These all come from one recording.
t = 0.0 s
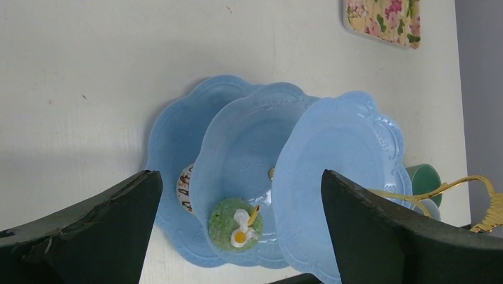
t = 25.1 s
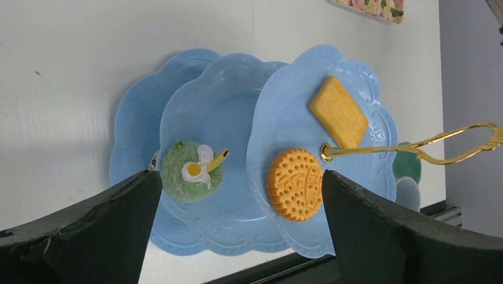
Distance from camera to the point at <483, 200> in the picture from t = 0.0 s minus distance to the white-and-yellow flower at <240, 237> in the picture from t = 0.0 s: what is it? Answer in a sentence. The front-to-back separation from the white-and-yellow flower at <240, 237> in the picture from t = 0.0 s back to the point at <483, 200> in the picture from t = 0.0 s is 45.8 cm.
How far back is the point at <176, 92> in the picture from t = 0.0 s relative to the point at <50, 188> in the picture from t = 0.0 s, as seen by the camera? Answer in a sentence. The camera's distance to the point at <176, 92> in the picture from t = 0.0 s is greater than its distance to the point at <50, 188> in the picture from t = 0.0 s by 7.1 cm.
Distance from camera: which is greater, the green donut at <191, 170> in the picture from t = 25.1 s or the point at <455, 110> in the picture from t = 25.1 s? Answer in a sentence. In terms of distance to the camera, between the green donut at <191, 170> in the picture from t = 25.1 s and the point at <455, 110> in the picture from t = 25.1 s the larger belongs to the point at <455, 110> in the picture from t = 25.1 s.
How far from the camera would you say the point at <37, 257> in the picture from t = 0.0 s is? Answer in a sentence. The depth of the point at <37, 257> in the picture from t = 0.0 s is 6.0 cm.
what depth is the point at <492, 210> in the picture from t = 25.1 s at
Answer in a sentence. The point at <492, 210> in the picture from t = 25.1 s lies at roughly 69.9 cm from the camera.
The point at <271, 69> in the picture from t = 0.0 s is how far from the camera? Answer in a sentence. The point at <271, 69> in the picture from t = 0.0 s lies at roughly 46.3 cm from the camera.
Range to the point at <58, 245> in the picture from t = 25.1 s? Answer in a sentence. The point at <58, 245> in the picture from t = 25.1 s sits 6.7 cm from the camera.
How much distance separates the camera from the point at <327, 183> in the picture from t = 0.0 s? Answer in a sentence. The camera sees the point at <327, 183> in the picture from t = 0.0 s at a depth of 14.0 cm.
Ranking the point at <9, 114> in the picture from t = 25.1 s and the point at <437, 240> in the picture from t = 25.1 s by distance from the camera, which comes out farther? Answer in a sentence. Of the point at <9, 114> in the picture from t = 25.1 s and the point at <437, 240> in the picture from t = 25.1 s, the more remote from the camera is the point at <9, 114> in the picture from t = 25.1 s.
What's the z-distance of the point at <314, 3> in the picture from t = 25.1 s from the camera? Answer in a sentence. The camera is separated from the point at <314, 3> in the picture from t = 25.1 s by 48.8 cm.
